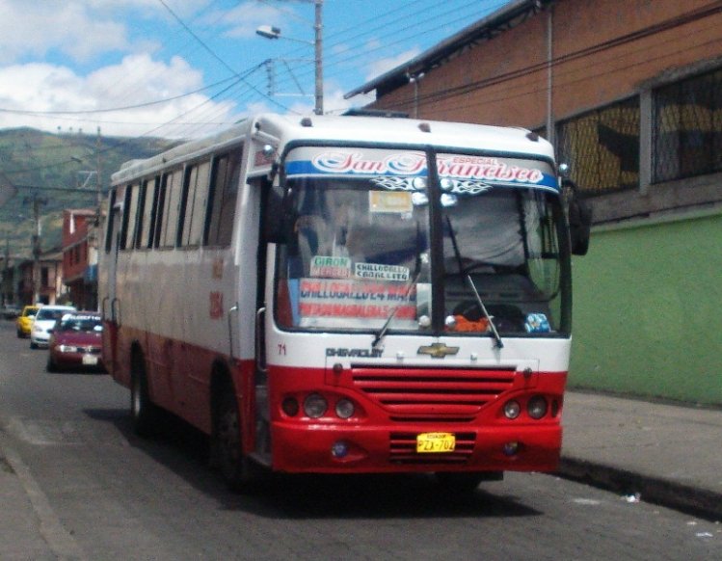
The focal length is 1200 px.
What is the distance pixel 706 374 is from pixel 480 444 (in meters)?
8.12

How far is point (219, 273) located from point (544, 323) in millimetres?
2823

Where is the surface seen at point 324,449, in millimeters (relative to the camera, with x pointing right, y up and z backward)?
(-261, -1204, -8547)

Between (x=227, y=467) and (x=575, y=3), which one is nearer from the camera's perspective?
(x=227, y=467)

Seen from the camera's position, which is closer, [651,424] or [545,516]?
[545,516]

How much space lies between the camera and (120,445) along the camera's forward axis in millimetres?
13477

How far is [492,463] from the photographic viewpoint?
8.91 metres

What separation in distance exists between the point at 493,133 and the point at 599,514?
318 centimetres

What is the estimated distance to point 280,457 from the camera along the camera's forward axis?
8586mm

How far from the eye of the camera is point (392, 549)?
7.93 m

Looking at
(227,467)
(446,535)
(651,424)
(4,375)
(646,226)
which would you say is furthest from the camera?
(4,375)

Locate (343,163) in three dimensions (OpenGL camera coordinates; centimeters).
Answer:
(-13, 86, -886)

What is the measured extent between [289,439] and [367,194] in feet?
6.16

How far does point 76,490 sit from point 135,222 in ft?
15.6

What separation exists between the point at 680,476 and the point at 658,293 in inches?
276

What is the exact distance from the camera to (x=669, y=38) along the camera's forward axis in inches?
747

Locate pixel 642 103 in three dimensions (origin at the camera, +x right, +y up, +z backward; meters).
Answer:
(4.61, 2.89, -19.66)

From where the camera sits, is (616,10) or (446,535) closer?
(446,535)

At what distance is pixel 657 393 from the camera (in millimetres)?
17156

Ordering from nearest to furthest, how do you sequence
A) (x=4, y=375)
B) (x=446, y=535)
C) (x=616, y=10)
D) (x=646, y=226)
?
(x=446, y=535)
(x=646, y=226)
(x=616, y=10)
(x=4, y=375)

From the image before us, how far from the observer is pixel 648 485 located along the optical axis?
34.4 feet

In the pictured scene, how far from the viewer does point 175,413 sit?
12266 mm

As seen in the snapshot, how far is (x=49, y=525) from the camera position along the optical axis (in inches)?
333
